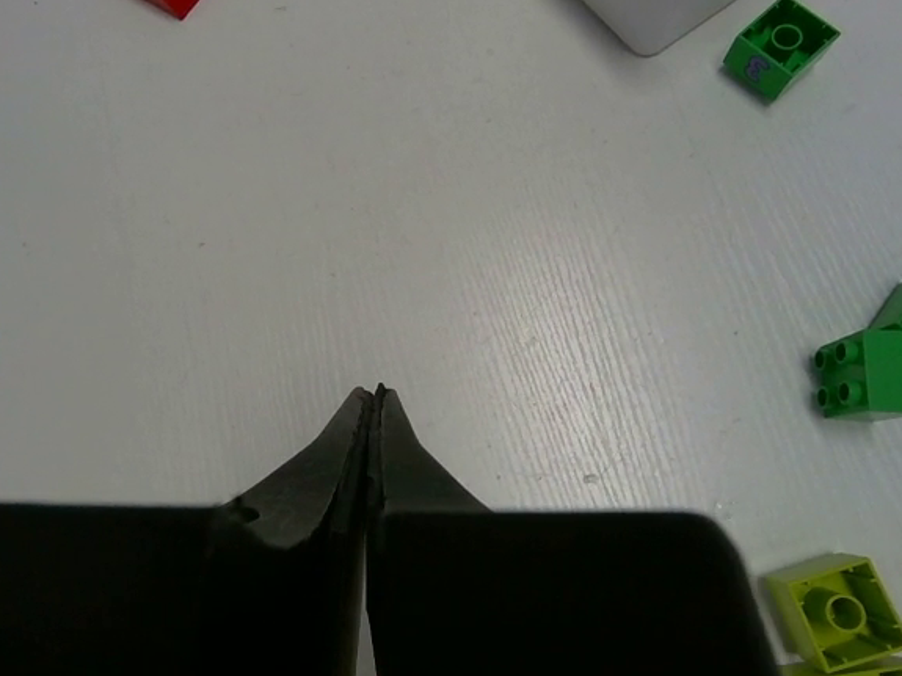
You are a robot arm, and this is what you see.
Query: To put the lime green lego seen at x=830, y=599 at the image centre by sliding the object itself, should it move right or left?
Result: Left.
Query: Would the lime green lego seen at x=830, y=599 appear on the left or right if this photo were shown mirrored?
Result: Left.
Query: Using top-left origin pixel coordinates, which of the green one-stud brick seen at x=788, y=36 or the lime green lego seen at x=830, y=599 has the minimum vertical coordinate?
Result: The green one-stud brick.
